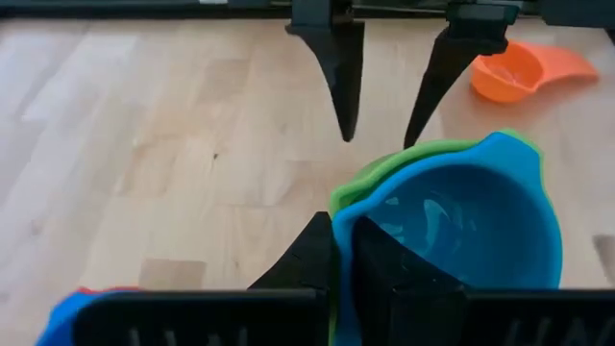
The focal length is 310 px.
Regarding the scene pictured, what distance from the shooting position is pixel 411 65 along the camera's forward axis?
313mm

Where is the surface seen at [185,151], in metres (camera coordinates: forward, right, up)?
(0.276, -0.111, 0.022)

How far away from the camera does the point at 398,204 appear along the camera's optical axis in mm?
116

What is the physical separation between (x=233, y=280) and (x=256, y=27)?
0.916ft

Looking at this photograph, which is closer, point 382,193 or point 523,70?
point 382,193

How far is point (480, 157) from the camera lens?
0.09 m

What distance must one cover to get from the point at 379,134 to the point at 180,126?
0.18 meters

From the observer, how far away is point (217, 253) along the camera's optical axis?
23.0 centimetres

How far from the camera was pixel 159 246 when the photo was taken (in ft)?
0.77

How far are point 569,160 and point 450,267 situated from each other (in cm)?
21.3

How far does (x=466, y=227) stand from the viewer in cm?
11.5

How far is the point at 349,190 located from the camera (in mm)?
95

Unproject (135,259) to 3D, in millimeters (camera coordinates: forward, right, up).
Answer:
(231, -131, -63)

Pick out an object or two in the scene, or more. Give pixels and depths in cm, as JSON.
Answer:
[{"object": "green cup", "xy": [385, 168], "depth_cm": 9.4}, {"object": "light blue cup", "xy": [461, 221], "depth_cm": 11.5}]

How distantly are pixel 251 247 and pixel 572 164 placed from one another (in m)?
0.26

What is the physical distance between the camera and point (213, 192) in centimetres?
25.5

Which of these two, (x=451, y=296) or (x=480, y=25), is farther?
(x=480, y=25)

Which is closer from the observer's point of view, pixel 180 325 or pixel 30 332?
pixel 180 325
